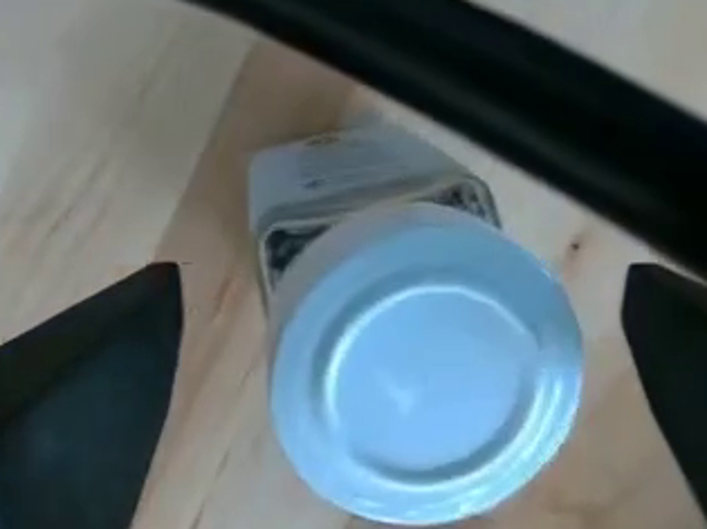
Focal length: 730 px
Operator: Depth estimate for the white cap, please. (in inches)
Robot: 3.8 in
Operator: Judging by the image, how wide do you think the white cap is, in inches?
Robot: 1.7 in
